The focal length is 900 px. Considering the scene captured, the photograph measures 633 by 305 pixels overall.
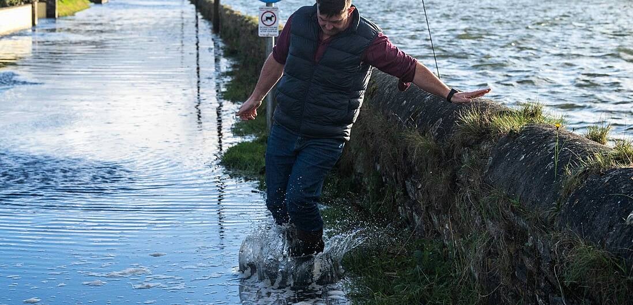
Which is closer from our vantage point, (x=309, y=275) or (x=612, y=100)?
(x=309, y=275)

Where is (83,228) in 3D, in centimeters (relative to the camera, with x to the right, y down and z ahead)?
(-171, 56, 661)

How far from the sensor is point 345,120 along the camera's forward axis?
5238mm

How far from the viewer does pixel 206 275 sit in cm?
561

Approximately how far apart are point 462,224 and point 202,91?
1060 cm

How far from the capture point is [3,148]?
964cm

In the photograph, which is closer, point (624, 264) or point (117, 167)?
point (624, 264)

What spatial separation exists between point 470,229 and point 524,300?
703 mm

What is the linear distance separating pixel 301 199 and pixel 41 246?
6.79ft

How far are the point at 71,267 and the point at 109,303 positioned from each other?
0.73 meters

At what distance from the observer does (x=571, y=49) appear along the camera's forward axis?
72.0 feet

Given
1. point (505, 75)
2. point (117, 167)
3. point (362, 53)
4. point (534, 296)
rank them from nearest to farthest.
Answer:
point (534, 296), point (362, 53), point (117, 167), point (505, 75)

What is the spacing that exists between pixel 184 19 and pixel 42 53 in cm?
1902

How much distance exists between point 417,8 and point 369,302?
4981 centimetres

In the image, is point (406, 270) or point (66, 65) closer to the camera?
point (406, 270)

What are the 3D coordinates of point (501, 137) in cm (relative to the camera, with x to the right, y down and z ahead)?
(100, -8, 485)

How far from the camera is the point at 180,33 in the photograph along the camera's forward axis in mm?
30734

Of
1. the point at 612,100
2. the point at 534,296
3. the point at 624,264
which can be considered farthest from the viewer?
the point at 612,100

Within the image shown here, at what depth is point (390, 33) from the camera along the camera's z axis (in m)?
28.8

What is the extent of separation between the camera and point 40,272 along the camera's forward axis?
561cm

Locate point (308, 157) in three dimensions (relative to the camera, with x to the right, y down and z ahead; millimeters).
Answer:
(-45, 32, 5207)

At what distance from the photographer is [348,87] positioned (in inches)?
202

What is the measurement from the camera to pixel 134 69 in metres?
18.2
